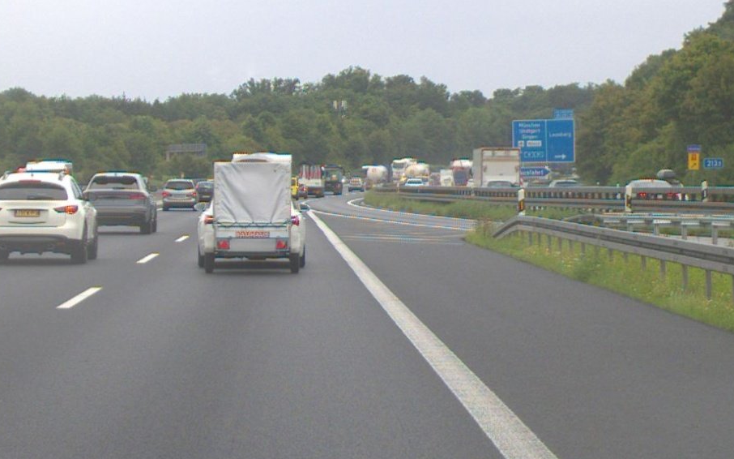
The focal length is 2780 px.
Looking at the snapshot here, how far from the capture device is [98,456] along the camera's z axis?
15156 millimetres

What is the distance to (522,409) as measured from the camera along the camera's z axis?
18371 millimetres

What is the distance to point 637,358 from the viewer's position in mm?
24062

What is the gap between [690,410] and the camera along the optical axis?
60.4ft

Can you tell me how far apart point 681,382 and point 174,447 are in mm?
6343

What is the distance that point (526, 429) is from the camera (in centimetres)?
1705

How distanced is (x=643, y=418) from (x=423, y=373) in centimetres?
364

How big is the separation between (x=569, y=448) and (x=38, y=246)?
33.4 m

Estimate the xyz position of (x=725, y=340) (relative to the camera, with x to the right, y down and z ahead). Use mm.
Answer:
(3417, 1045, 26598)

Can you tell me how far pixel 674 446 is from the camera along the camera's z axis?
15.8m

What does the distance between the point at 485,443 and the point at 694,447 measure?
47.9 inches

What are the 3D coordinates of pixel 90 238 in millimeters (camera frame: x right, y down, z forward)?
(-4788, 157, 47938)

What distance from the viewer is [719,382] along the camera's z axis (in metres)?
21.0

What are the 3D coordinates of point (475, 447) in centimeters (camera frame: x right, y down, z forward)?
(62, 123, 1590)

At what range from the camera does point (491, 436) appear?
54.3 ft

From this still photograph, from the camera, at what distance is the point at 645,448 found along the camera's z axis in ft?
52.1
